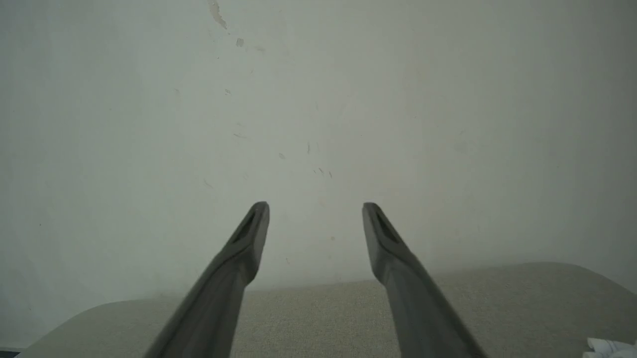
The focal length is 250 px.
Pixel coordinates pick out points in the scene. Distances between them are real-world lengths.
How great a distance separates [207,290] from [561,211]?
2.123 ft

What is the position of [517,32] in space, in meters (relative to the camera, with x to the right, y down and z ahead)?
(0.342, -0.247, 0.404)

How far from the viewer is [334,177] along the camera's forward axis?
0.53 m

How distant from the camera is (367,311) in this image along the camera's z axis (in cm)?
36.8

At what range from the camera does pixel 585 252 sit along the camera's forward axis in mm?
476

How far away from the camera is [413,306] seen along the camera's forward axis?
2.46 inches

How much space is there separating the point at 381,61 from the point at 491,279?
0.41 meters

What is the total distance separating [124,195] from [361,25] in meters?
0.70

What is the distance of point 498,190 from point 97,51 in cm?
92.5

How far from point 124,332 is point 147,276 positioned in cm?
29.8

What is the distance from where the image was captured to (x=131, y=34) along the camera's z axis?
52.6 cm

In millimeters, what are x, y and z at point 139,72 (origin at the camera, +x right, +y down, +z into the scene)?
(-400, -235, 544)

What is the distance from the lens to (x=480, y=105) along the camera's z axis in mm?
444

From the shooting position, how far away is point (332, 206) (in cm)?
54.5

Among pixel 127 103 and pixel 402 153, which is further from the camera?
pixel 127 103

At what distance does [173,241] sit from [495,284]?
710mm

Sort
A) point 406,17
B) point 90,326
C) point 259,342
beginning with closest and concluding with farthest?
point 259,342
point 406,17
point 90,326

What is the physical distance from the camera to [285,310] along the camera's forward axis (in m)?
0.41

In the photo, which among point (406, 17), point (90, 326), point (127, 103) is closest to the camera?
point (406, 17)

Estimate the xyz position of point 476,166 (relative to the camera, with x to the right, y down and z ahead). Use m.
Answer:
(0.307, -0.021, 0.472)

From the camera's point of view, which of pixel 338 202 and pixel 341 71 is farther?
pixel 338 202

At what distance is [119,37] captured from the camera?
1.747 ft

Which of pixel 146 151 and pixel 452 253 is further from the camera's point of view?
pixel 146 151
